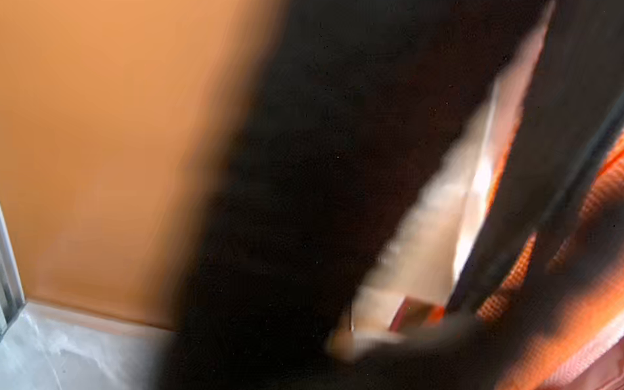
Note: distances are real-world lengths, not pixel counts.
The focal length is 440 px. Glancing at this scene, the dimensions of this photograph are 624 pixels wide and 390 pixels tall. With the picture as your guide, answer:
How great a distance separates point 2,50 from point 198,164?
16.9 centimetres

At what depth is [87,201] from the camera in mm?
393

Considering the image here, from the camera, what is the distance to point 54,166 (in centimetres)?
37.4

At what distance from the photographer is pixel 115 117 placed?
0.346m

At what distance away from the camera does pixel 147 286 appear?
1.456 ft

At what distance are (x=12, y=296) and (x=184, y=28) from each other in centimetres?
35.5

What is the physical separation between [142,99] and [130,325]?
9.61 inches

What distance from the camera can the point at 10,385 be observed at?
368mm

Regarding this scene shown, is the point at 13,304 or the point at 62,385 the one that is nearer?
the point at 62,385

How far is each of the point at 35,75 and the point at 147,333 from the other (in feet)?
0.853

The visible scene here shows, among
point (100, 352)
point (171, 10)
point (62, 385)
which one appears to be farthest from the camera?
point (100, 352)

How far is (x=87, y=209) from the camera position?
0.396 meters

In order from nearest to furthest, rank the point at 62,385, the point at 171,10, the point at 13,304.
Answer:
1. the point at 171,10
2. the point at 62,385
3. the point at 13,304

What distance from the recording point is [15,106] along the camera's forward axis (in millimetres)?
347

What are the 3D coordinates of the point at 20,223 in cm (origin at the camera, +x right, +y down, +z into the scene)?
(-29.6, 2.7, 41.3)

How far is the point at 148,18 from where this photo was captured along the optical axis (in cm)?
30.6

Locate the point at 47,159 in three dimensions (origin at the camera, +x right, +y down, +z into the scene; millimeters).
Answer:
(-237, -29, 372)

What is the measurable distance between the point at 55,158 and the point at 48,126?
2.9 cm

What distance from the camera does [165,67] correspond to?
1.061 ft

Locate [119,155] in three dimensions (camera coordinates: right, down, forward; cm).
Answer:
(-16.5, -3.1, 36.4)

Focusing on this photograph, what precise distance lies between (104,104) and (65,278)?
0.215 metres
